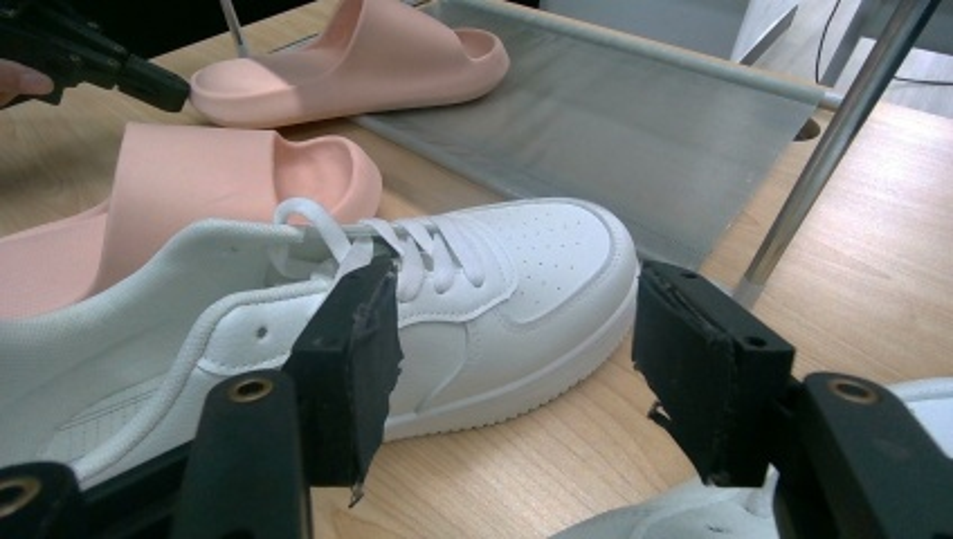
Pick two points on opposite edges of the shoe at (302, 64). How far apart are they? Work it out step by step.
Real size ≈ 24.3 cm
Opposite edges: (191, 79), (496, 39)
Size in pixels = √((496 - 191)² + (79 - 39)²) = 308 px
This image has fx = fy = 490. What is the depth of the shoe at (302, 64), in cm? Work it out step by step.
Depth = focal length × real size / size in pixels = 490 × 24.3 / 308 = 38.7 cm
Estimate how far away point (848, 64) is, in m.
1.418
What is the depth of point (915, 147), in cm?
35.2
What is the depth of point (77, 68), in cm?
31.4
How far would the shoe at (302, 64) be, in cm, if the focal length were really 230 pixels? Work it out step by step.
Depth = focal length × real size / size in pixels = 230 × 24.3 / 308 = 18.1 cm
